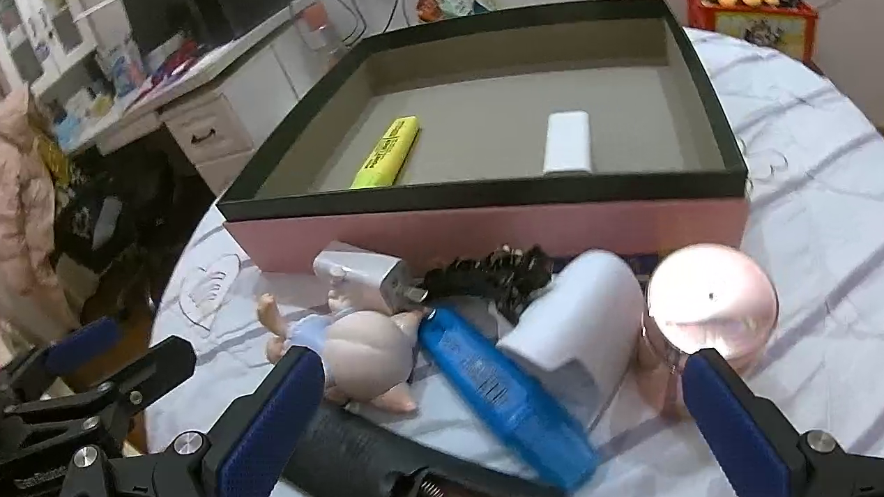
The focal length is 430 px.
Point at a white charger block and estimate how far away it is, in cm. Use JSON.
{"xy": [568, 153], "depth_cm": 20.2}
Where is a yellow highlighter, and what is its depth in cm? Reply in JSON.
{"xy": [382, 166], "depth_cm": 27.5}
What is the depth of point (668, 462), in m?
0.131
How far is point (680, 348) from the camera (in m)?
0.115
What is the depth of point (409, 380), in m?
0.182
